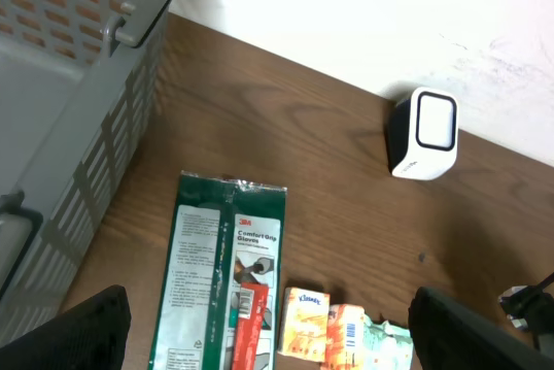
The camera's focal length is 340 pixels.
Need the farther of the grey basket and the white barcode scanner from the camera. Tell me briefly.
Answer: The white barcode scanner, I'd say.
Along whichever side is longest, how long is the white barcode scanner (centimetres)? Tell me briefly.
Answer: Approximately 14.1 centimetres.
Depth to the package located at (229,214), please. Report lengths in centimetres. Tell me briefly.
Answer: 42.3 centimetres or so.
